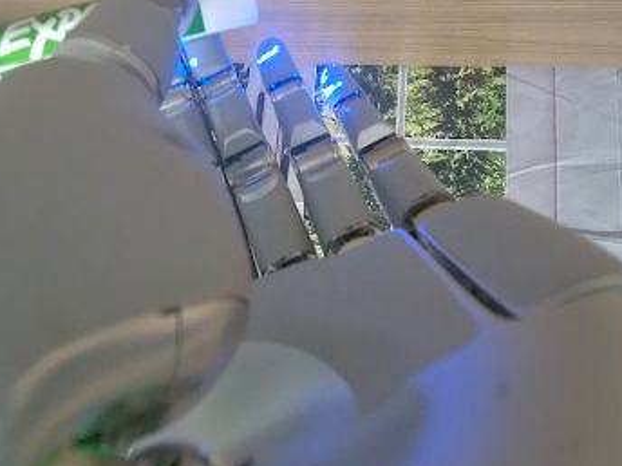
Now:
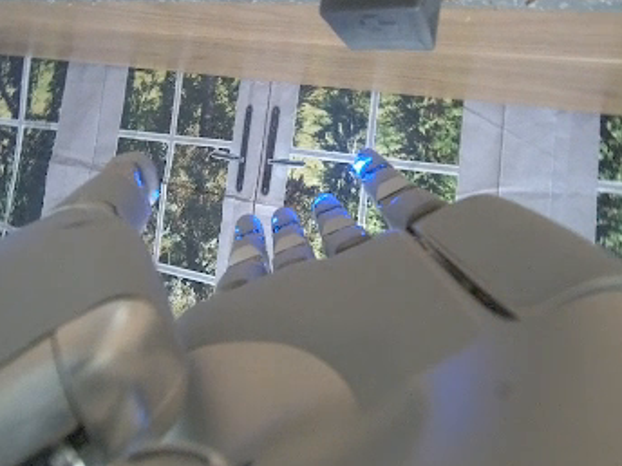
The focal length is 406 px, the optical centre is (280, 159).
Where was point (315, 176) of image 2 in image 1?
hidden
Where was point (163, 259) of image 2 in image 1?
hidden
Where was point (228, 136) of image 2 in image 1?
hidden
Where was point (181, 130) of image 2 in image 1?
hidden
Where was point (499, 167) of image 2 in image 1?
[555, 138]
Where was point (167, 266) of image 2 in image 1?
hidden
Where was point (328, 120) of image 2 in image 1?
hidden
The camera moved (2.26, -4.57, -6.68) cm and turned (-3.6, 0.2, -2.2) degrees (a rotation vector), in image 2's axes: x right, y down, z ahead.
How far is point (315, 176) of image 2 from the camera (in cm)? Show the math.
Match in image 1: hidden, so can't triangulate
Depth by eye ≈ 58.0 cm
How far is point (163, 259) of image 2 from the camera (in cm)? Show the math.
Match in image 1: hidden, so can't triangulate
Depth by eye ≈ 65.9 cm
